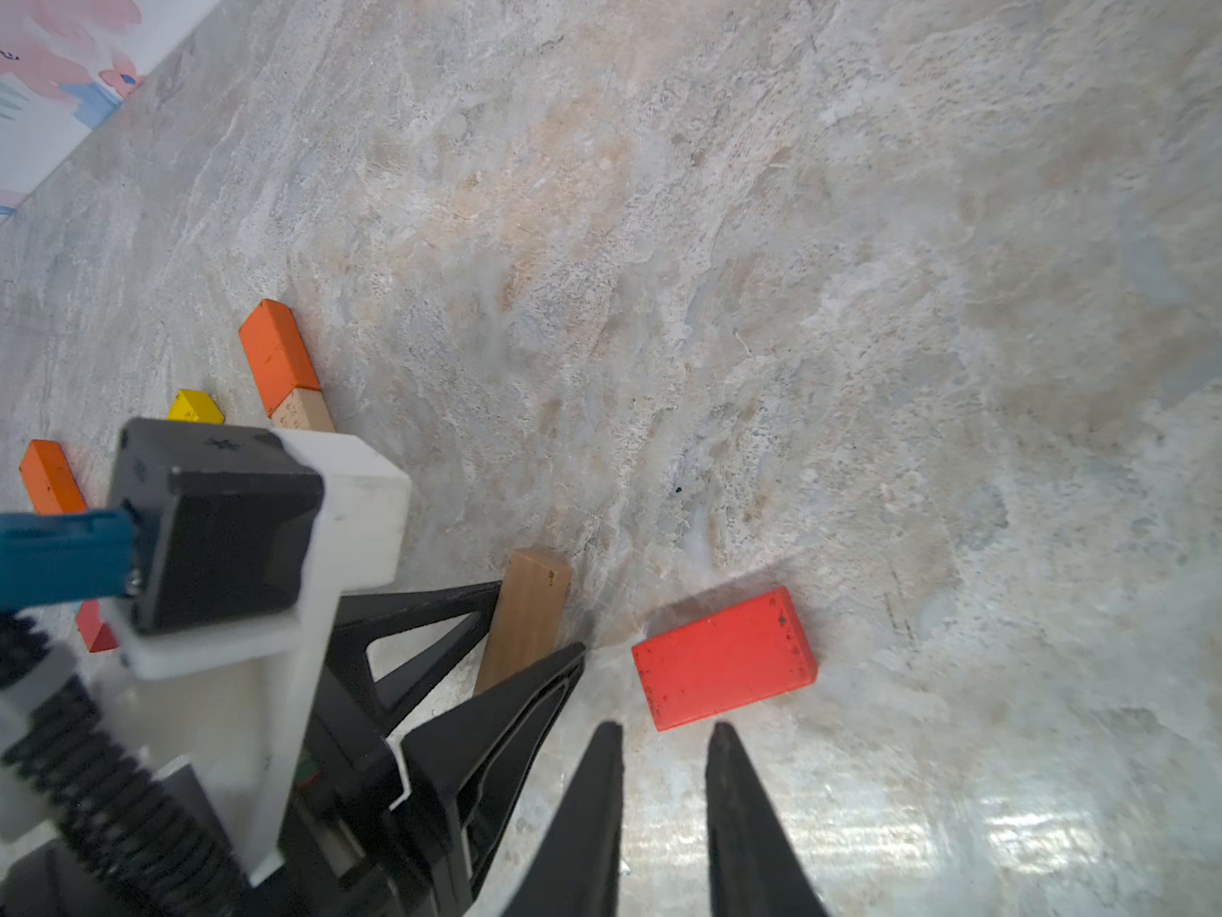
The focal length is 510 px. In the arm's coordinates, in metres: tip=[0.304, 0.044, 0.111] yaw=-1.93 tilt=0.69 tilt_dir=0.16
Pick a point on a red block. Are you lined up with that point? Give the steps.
Red block: at (739, 657)
Spot straight below the gripper: (769, 649)
Offset right in the image: about -0.009 m
Offset up in the image: about -0.004 m
Image right, in the arm's axes = (cos(yaw), sin(yaw)) = (cos(-1.93), sin(-1.93)) = (-0.352, -0.936)
Image up, in the arm's axes = (-sin(yaw), cos(yaw)) = (0.936, -0.352)
Move = offset right * image right + offset up * image up = -0.009 * (-0.352, -0.936) + (-0.004) * (0.936, -0.352) = (-0.001, 0.010) m
New position = tip + move = (0.304, 0.044) + (-0.001, 0.010) = (0.303, 0.054) m
Distance to move = sqrt((-0.001)^2 + 0.010^2) = 0.010 m
Lined up (within 0.02 m)? 0.010 < 0.02, so yes
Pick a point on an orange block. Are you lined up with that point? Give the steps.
Orange block: at (271, 338)
Spot straight below the gripper: (769, 649)
Offset right in the image: about -0.277 m
Offset up in the image: about 0.134 m
Image right, in the arm's axes = (cos(yaw), sin(yaw)) = (cos(-1.93), sin(-1.93)) = (-0.352, -0.936)
Image up, in the arm's axes = (-sin(yaw), cos(yaw)) = (0.936, -0.352)
Move = offset right * image right + offset up * image up = -0.277 * (-0.352, -0.936) + 0.134 * (0.936, -0.352) = (0.223, 0.212) m
New position = tip + move = (0.304, 0.044) + (0.223, 0.212) = (0.527, 0.256) m
Distance to move = sqrt(0.223^2 + 0.212^2) = 0.308 m
Lined up (within 0.02 m)? 0.308 >= 0.02, so no
